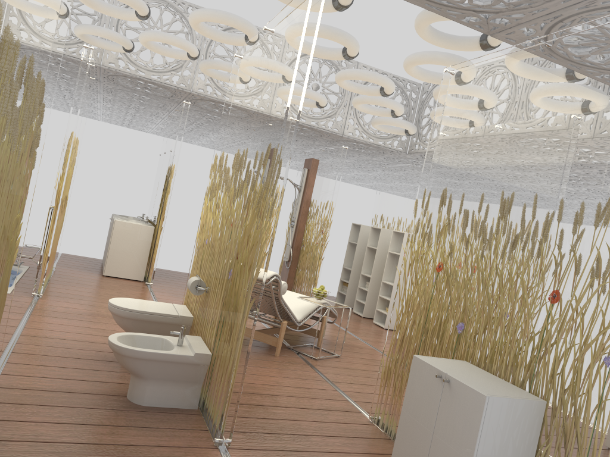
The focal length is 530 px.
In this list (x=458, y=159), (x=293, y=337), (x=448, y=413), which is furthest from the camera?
(x=293, y=337)

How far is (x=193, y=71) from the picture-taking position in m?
7.59

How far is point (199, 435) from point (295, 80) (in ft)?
6.91

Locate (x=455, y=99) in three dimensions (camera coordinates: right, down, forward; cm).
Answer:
(103, -88, 360)

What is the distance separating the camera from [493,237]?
301cm

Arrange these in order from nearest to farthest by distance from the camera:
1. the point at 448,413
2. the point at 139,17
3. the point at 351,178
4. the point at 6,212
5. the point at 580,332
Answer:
the point at 6,212
the point at 580,332
the point at 448,413
the point at 139,17
the point at 351,178

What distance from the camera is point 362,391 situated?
451 cm

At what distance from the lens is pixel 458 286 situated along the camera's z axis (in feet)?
10.5

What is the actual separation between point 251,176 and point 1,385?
1.92 metres

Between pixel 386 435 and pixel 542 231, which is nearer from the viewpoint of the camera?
pixel 542 231

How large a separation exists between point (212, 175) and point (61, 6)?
6.80ft

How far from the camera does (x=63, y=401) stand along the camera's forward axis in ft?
10.1

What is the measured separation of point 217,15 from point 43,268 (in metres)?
3.11

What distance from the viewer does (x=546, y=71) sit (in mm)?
2876

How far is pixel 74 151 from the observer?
5.86 m

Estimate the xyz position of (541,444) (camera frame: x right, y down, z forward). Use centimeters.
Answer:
(110, 101, 245)

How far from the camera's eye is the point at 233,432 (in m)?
3.13

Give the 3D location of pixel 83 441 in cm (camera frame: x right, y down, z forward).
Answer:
(-112, 107, 266)

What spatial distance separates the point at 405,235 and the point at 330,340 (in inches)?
90.2

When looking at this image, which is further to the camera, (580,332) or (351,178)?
(351,178)

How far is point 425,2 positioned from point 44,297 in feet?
15.0

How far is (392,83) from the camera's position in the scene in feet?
19.7

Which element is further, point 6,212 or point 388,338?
point 388,338
